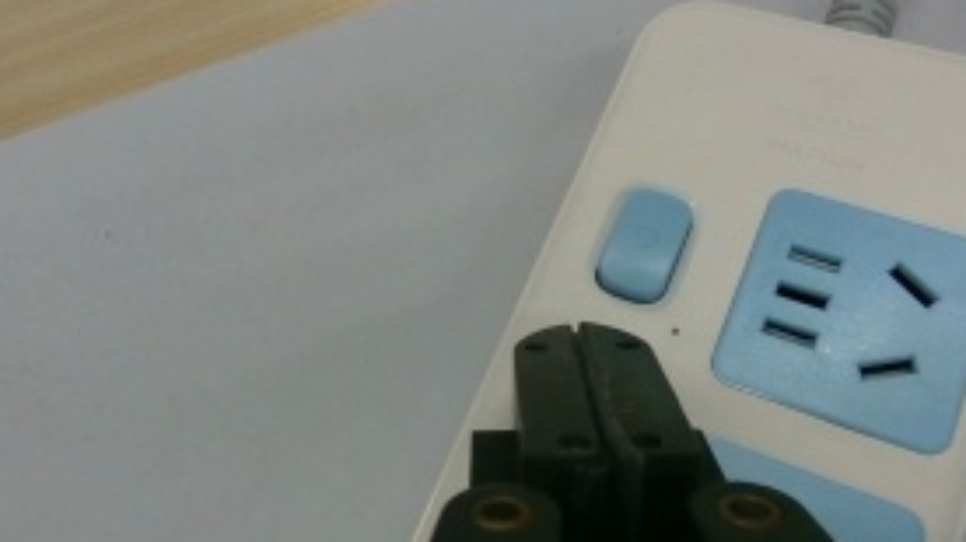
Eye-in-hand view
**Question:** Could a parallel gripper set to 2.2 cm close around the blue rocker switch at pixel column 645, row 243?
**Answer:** Yes

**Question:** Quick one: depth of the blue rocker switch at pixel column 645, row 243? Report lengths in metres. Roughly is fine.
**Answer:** About 0.12 m from the camera.

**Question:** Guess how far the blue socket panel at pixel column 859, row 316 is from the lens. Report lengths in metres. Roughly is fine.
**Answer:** 0.11 m or so.

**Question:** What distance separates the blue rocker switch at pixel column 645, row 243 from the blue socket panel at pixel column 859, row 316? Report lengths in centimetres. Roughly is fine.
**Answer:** Somewhere around 3 cm.

